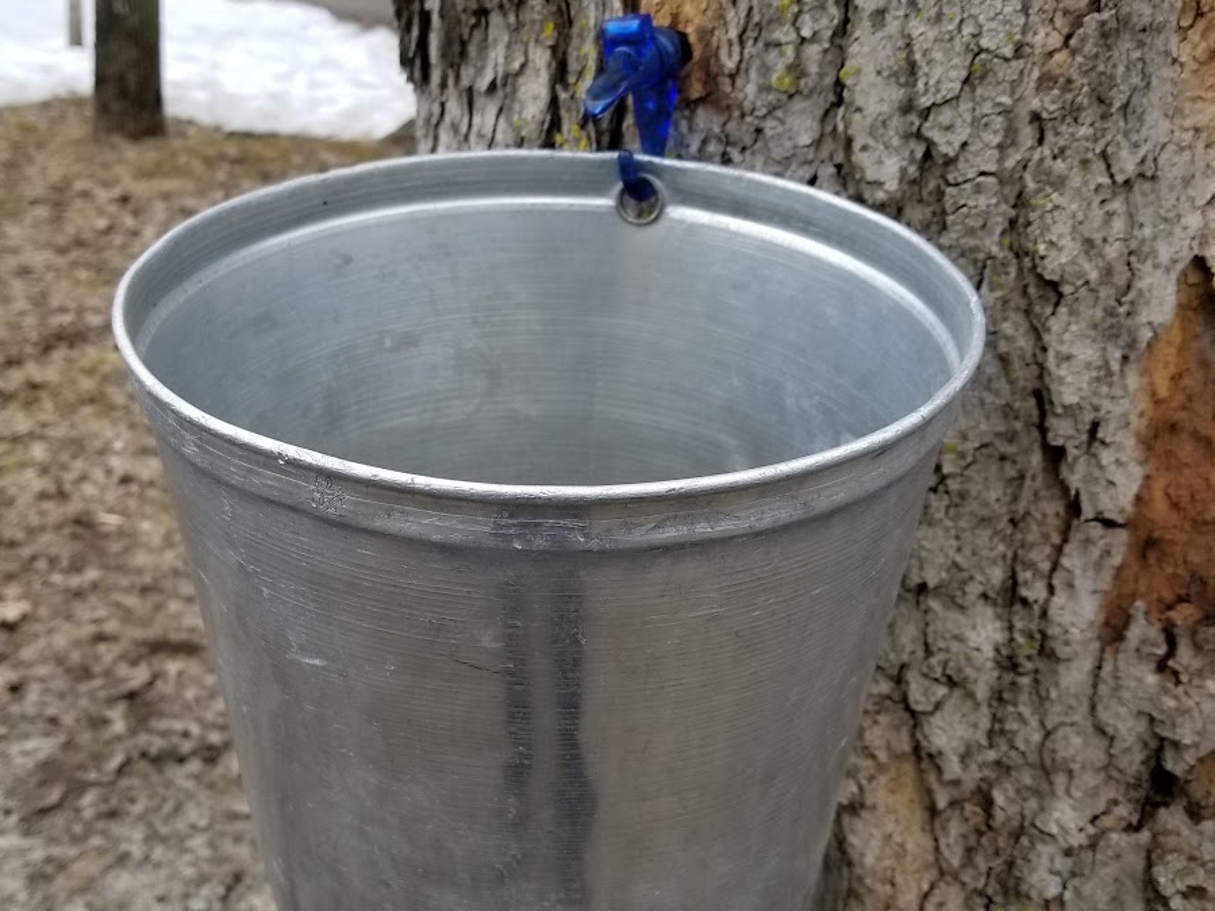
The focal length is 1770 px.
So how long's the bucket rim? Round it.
About 0.26 m.
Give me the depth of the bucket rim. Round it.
Estimated at 0.52 m.
